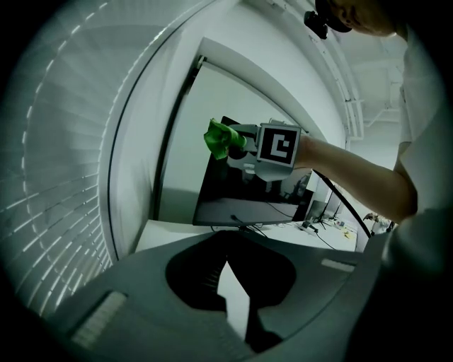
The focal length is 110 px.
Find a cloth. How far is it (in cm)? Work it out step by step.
Position in the image: (221, 139)
Opposite edges: (213, 155), (231, 127)
Apparent size = sqrt((231 - 213)^2 + (155 - 127)^2) = 33 px
Real size: about 6.6 cm
Distance from the camera = focal length * real size / apparent size = 110 * 6.6 / 33 = 22.0 cm
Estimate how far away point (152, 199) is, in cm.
61.9
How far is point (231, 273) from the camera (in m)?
0.277
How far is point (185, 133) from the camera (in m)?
0.551
